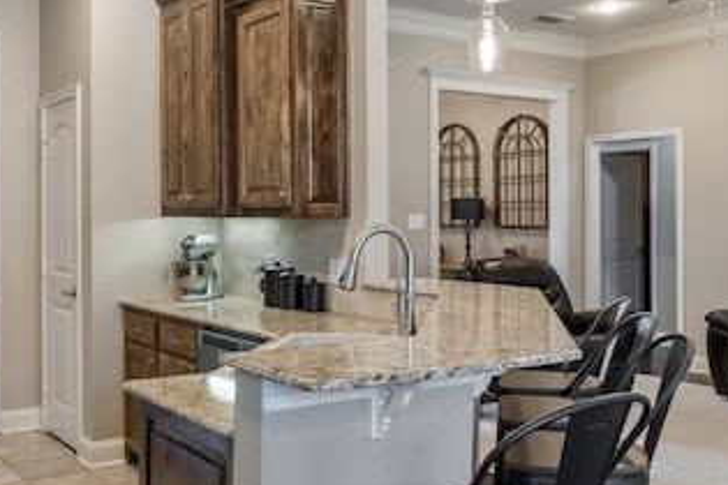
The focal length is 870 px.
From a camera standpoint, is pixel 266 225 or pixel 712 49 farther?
pixel 712 49

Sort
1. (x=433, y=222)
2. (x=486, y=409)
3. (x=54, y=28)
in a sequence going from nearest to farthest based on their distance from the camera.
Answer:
1. (x=54, y=28)
2. (x=486, y=409)
3. (x=433, y=222)

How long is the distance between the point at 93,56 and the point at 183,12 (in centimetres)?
54

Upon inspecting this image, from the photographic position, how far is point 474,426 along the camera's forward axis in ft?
7.11

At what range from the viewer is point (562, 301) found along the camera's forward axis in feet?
21.9

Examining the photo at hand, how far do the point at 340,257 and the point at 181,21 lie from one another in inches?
62.7

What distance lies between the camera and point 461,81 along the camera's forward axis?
24.1ft

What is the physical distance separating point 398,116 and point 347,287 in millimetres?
4783

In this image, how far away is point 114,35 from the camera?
15.3 feet

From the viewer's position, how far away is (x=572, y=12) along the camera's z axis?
7.09m

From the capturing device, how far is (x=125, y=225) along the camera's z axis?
4.72 metres

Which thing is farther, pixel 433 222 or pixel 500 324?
pixel 433 222

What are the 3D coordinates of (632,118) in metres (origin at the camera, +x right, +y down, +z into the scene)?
(2.38, -1.10, 7.92)

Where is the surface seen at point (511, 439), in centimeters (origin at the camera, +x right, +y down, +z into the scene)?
(27, 37, 166)

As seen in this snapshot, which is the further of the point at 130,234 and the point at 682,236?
the point at 682,236

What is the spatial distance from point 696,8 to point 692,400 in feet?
10.1

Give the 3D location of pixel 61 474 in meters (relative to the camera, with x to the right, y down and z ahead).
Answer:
(-1.56, 1.20, 4.45)

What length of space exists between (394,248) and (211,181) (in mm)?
1541

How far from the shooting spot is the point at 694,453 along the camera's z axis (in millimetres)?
4930

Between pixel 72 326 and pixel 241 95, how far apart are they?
1675 mm

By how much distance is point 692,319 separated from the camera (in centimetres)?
747

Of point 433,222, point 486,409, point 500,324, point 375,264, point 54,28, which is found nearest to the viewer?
point 500,324

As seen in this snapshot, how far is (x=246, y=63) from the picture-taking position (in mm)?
4242
